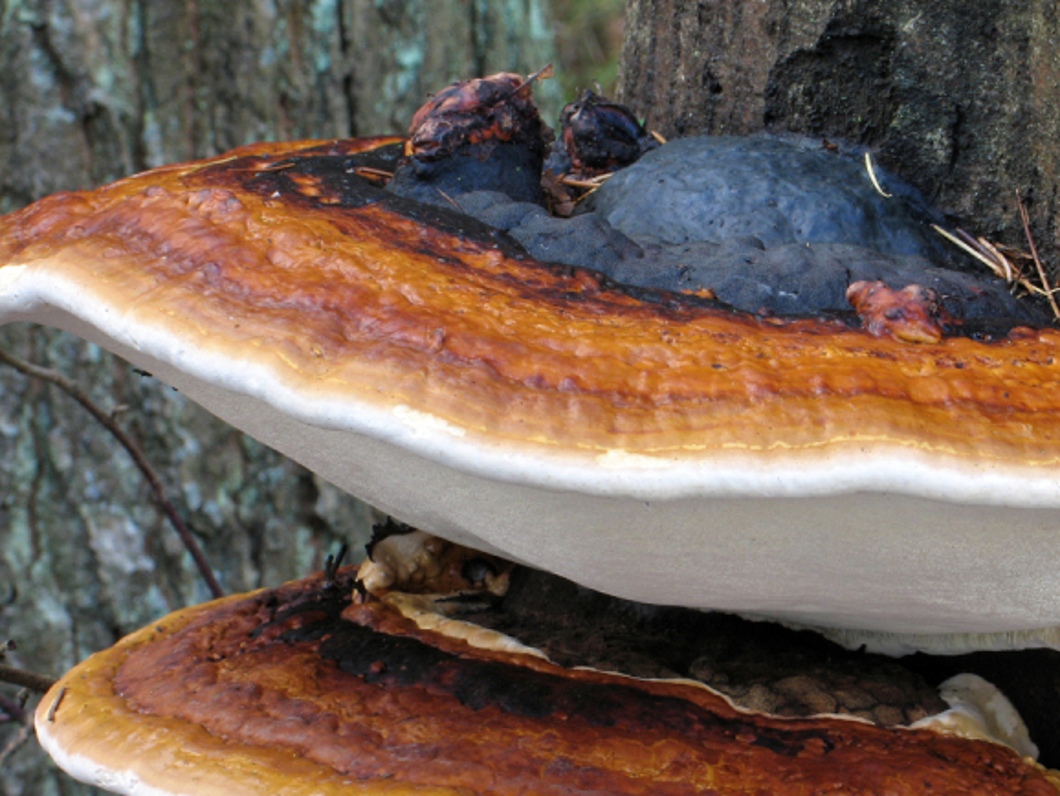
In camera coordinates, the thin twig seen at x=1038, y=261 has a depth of 256 millimetres.
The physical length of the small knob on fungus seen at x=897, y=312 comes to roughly 15 millimetres.
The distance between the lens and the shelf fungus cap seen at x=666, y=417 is 179 millimetres.
